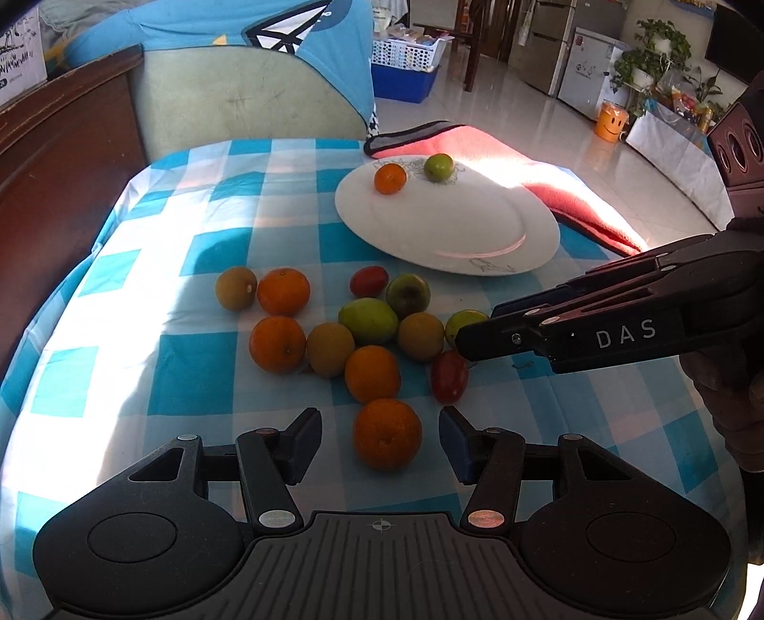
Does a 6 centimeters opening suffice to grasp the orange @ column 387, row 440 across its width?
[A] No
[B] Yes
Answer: [B] Yes
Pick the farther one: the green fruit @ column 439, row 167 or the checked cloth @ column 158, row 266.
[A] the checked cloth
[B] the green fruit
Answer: [B] the green fruit
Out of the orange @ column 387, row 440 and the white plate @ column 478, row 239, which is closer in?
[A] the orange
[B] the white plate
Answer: [A] the orange
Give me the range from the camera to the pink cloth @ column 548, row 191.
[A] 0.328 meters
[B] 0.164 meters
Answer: [A] 0.328 meters
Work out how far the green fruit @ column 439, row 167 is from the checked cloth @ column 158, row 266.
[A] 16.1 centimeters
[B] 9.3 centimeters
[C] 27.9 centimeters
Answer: [C] 27.9 centimeters
